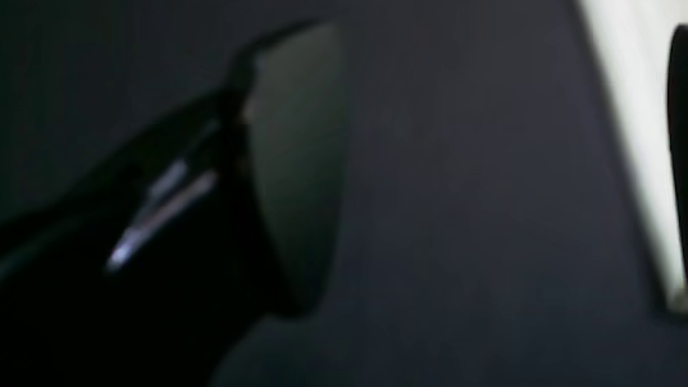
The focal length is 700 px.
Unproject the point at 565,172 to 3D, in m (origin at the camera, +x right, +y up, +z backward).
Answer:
(0.081, 0.007, -0.248)

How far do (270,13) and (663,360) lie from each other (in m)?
0.188

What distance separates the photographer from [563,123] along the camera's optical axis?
0.252 meters

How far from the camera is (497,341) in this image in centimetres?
23.0

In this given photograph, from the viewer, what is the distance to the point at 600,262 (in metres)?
0.249

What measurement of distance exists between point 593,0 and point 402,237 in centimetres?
12.8

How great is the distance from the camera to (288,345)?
20.8 cm

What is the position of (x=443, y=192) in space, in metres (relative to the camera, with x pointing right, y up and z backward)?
(0.033, 0.000, -0.230)

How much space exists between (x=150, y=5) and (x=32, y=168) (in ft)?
0.173

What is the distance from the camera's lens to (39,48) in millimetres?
201

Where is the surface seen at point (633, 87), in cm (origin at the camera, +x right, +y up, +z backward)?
(11.6, 4.2, -26.3)

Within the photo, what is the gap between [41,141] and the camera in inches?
7.83

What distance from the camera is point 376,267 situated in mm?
219

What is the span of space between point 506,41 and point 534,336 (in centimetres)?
10.5

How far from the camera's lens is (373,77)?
8.96 inches

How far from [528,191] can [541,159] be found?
13 millimetres

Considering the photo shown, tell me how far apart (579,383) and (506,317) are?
0.037 metres

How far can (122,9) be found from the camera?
0.681ft
